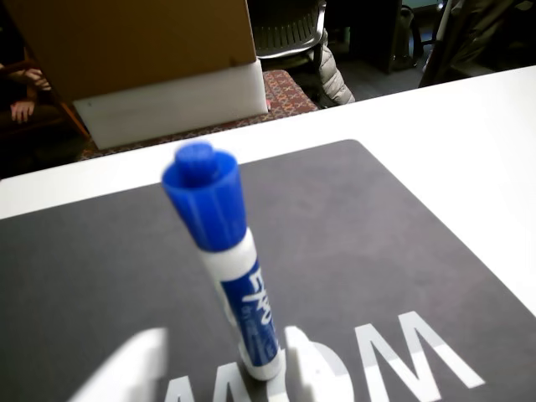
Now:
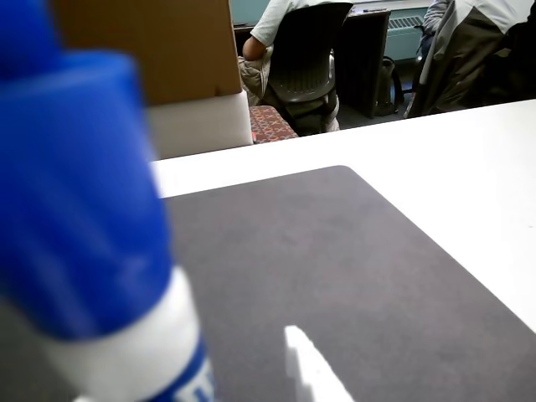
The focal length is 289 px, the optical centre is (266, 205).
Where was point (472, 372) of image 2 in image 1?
[438, 294]
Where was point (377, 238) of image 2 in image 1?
[377, 202]
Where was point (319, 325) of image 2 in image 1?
[330, 266]
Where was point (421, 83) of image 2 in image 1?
[438, 39]
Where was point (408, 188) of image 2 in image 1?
[407, 159]
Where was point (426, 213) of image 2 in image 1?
[420, 180]
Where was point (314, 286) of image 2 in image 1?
[327, 240]
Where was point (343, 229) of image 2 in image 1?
[350, 195]
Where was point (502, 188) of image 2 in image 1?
[489, 156]
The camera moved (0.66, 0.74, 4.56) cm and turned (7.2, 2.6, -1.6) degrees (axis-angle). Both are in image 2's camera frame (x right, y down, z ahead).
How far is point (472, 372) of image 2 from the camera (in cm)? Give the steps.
Same point in image 1: (438, 294)
Lens distortion: small
Without the rotation = (438, 294) rotated by (-7.2, -2.6, 1.6) degrees = (425, 337)
Shift in x = 425 - 472 = -47 px
Pixels from centre = 425 - 266 = 159 px
Depth = (focal length × move right - pixels from centre × move ahead) / shift = (289 × 0.66 - 159 × 4.56) / (-47) = (190.74 - 725.04) / (-47) = -534.3 / (-47) = 11.4 cm
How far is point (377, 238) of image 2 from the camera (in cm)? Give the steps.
Same point in image 1: (377, 202)
Lens distortion: small
Without the rotation = (377, 202) rotated by (-7.2, -2.6, 1.6) degrees = (362, 241)
Shift in x = 362 - 377 = -15 px
Pixels from centre = 362 - 266 = 96 px
Depth = (focal length × move right - pixels from centre × move ahead) / shift = (289 × 0.66 - 96 × 4.56) / (-15) = (190.74 - 437.76) / (-15) = -247.02 / (-15) = 16.5 cm
